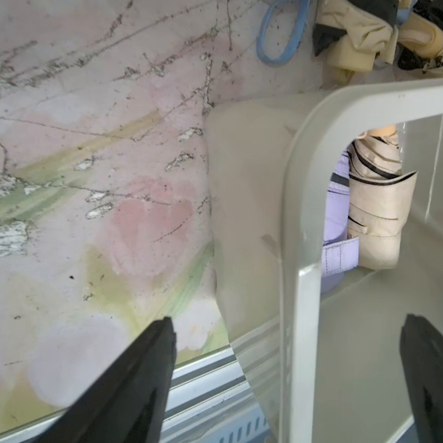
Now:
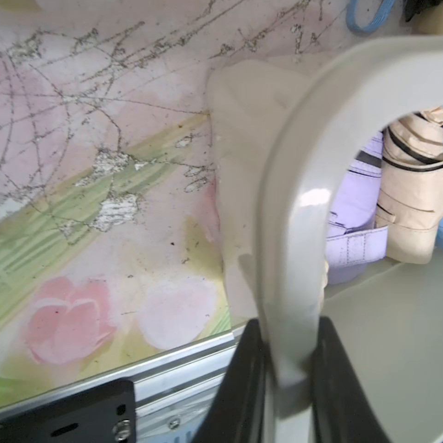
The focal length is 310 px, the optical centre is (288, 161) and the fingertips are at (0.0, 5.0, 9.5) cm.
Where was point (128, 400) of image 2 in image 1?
out of view
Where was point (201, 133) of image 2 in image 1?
[105, 156]
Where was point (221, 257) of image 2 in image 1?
[131, 292]
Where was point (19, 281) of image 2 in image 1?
out of view
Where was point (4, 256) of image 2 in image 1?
out of view
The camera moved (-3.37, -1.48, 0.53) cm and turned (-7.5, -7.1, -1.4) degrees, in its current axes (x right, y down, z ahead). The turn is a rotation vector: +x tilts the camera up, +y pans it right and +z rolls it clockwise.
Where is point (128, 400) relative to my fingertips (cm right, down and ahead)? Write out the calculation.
Same point in image 1: out of view, so can't triangulate
Depth by eye ≈ 23.9 cm
Right of the camera ≈ -12.3 cm
Down from the camera ≈ 17.3 cm
Offset = (right, down, depth) - fingertips = (-12.3, 17.3, 23.9) - (0.0, 5.0, 9.5) = (-12.3, 12.3, 14.4) cm
If I closed now, would that point be between the fingertips? no
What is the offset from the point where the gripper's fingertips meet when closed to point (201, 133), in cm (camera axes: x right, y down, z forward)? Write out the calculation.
Same point in image 1: (105, 156)
Lens distortion: small
Without the rotation = (105, 156) rotated by (7.5, 7.1, 1.4) degrees = (152, 113)
Disparity in x = 152 - 201 = -49 px
Pixels from centre = 152 - 288 = -136 px
Depth = (focal length * move right - pixels from centre * move ahead) / disparity = (310 * (-3.37) - (-136) * 0.53) / (-49) = (-1044.7 - (-72.08)) / (-49) = -972.62 / (-49) = 19.8 cm
Right of the camera = (x - centre x) * depth / focal length = (201 - 288) * 19.8 / 310 = -5.6 cm
Down from the camera = (y - centre y) * depth / focal length = (133 - 161) * 19.8 / 310 = -1.8 cm
Offset = (right, down, depth) - fingertips = (-5.6, -1.8, 19.8) - (0.0, 5.0, 9.5) = (-5.6, -6.8, 10.3) cm
If I closed now, would that point be between the fingertips? no
